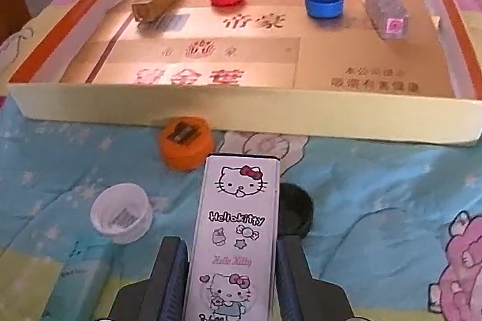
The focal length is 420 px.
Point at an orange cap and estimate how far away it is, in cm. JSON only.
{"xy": [184, 141], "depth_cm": 22.9}
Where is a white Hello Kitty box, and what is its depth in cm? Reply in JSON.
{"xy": [236, 205], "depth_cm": 12.8}
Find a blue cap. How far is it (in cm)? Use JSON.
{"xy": [325, 4], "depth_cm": 29.8}
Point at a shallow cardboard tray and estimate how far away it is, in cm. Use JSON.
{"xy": [243, 113], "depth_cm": 23.2}
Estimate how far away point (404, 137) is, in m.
0.218
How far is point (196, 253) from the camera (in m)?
0.119
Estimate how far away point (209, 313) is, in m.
0.108
